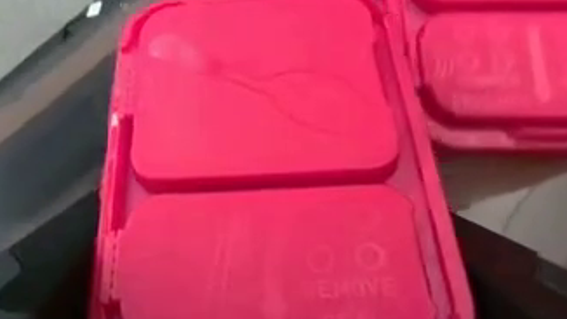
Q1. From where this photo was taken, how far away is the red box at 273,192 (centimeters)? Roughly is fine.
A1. Around 8 cm.

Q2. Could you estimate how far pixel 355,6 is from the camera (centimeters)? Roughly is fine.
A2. Around 9 cm.

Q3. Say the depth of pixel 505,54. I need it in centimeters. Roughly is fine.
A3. Around 11 cm.

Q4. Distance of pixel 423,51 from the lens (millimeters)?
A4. Around 108 mm.

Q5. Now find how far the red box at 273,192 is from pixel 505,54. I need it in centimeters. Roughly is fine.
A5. Around 6 cm.

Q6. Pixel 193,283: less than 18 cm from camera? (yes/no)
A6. Yes.

